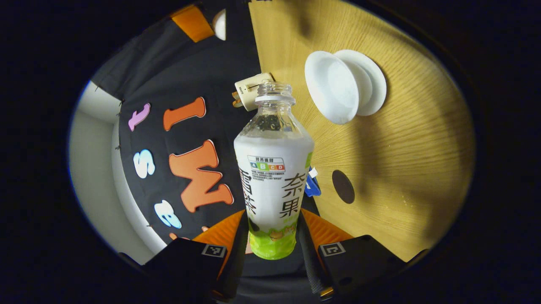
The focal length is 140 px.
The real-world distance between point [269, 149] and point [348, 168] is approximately 0.23 m.
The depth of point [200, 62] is 0.49 m.
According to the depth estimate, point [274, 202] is 0.09 m from the camera.
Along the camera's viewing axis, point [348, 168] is 0.23 m out.
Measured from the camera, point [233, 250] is 0.07 m away.
